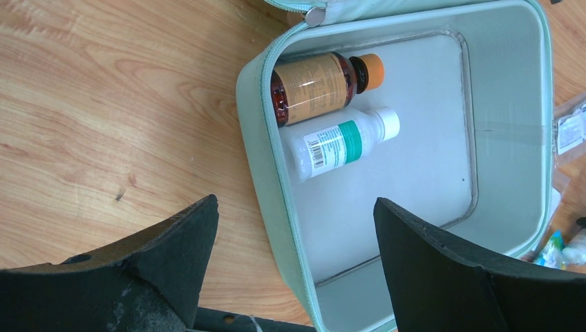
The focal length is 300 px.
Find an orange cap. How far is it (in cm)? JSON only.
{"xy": [371, 59], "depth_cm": 23.6}
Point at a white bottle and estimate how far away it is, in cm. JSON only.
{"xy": [326, 142], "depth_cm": 21.9}
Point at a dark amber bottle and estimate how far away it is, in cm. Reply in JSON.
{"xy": [316, 82], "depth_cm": 20.9}
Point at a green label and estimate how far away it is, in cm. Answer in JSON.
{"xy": [348, 128], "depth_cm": 22.6}
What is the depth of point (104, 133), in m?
0.212
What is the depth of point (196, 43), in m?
0.224
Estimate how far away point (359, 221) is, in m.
0.293
